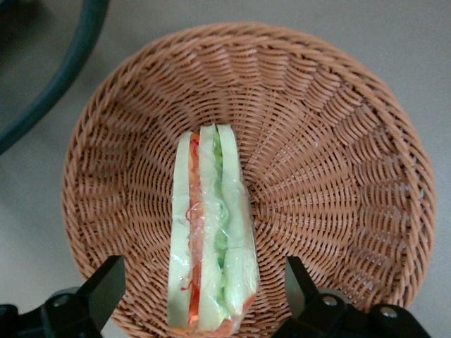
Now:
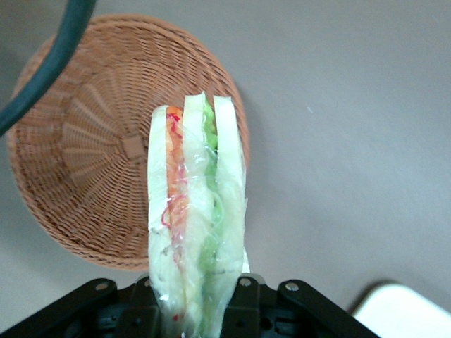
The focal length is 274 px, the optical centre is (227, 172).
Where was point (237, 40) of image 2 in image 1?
[419, 93]
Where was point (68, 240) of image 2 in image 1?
[125, 319]
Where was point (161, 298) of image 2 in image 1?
on the gripper
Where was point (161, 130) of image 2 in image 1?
moved
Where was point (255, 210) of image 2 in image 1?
hidden
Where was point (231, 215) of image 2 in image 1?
moved
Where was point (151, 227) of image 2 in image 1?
moved
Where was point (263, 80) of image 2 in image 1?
[440, 158]
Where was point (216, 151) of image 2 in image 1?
moved
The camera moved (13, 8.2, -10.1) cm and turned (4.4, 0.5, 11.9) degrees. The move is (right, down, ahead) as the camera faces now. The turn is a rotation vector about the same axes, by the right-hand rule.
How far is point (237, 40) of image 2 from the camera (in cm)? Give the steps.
Match in image 1: (419, 93)
Lens distortion: small
Corrected for the turn = (419, 93) rotated by (-4.4, -0.5, -11.9) degrees = (393, 79)
Disparity in x = 393 − 237 = 156 px
Pixels from centre = 393 − 227 = 166 px
Depth = (focal length × move right − pixels from centre × move ahead) ÷ disparity = (274 × 13 − 166 × (-10.1)) ÷ 156 = (3562 − (-1676.6)) ÷ 156 = 5238.6 ÷ 156 = 33.6 cm
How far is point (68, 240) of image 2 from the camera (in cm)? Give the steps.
Match in image 1: (125, 319)
Lens distortion: small
Corrected for the turn = (125, 319) rotated by (-4.4, -0.5, -11.9) degrees = (154, 367)
Disparity in y = 367 − 240 = 127 px
Pixels from centre = 367 − 172 = 195 px
Depth = (focal length × move down − pixels from centre × move ahead) ÷ disparity = (274 × 8.2 − 195 × (-10.1)) ÷ 127 = (2246.8 − (-1969.5)) ÷ 127 = 4216.3 ÷ 127 = 33.2 cm
